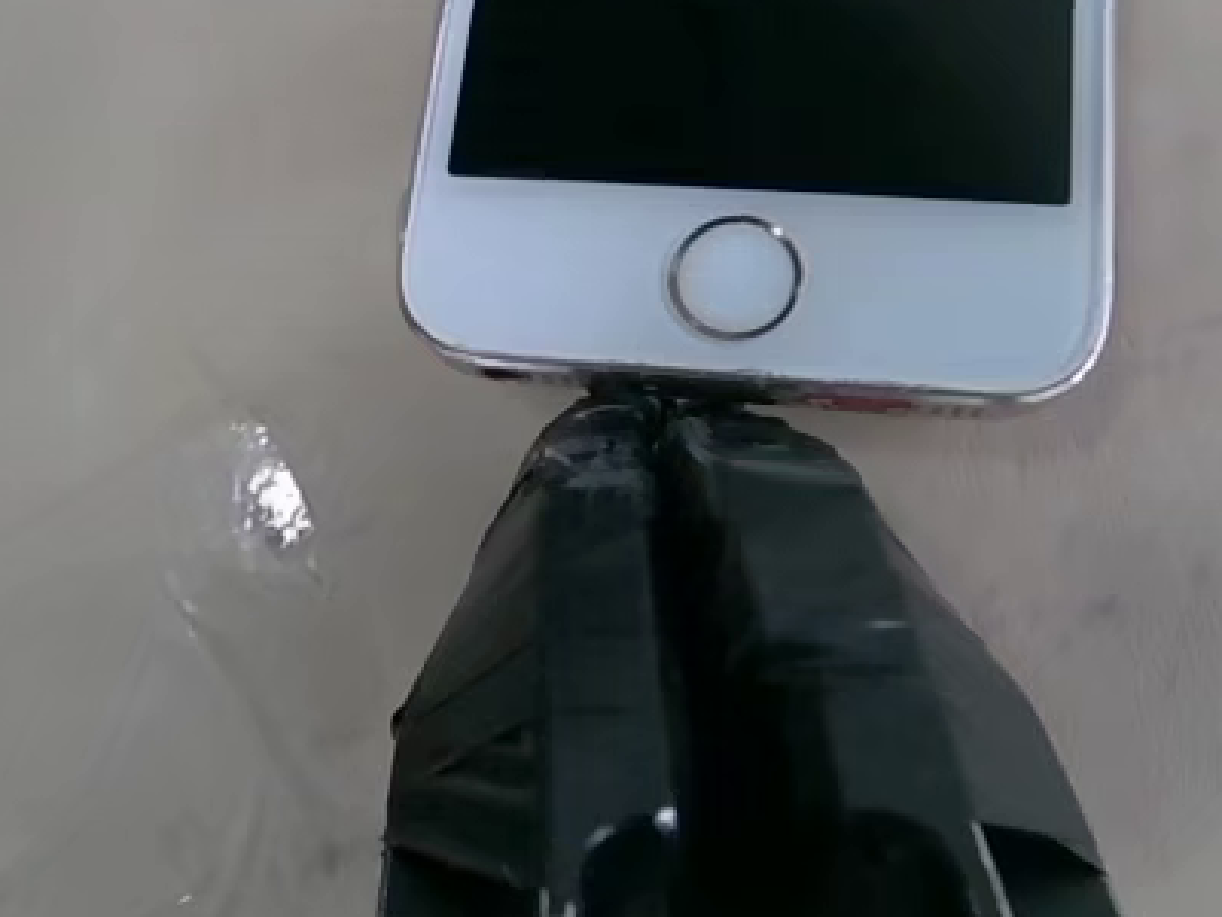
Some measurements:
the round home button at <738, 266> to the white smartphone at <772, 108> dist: 1.3 centimeters
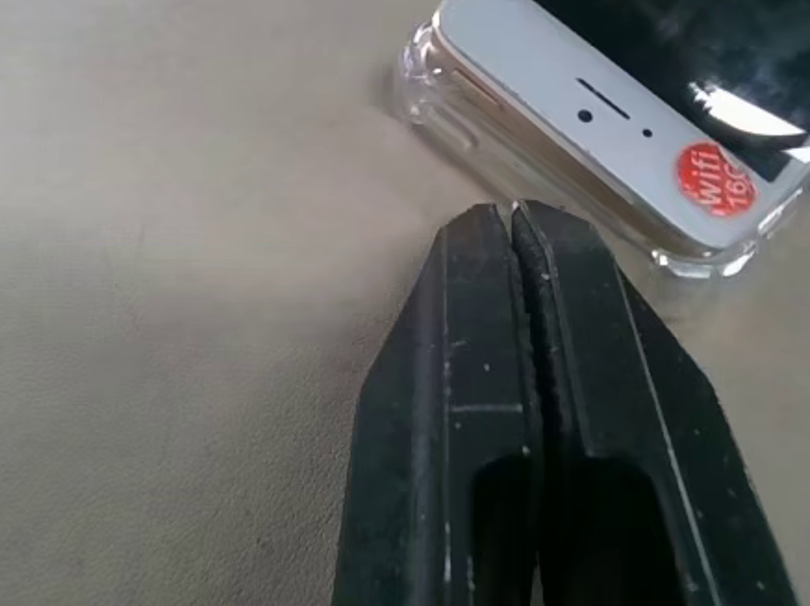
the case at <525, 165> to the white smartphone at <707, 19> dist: 4.1 centimeters
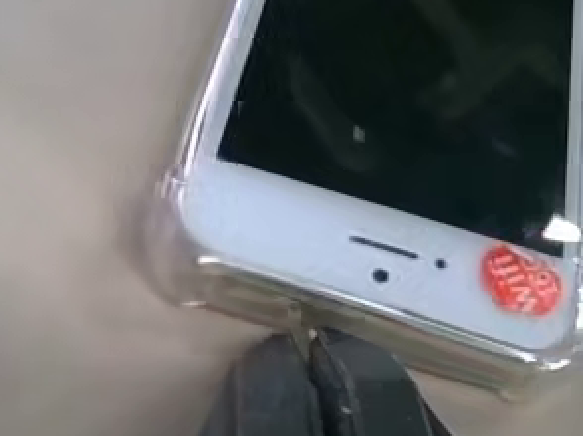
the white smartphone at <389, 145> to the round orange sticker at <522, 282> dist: 2.7 centimeters
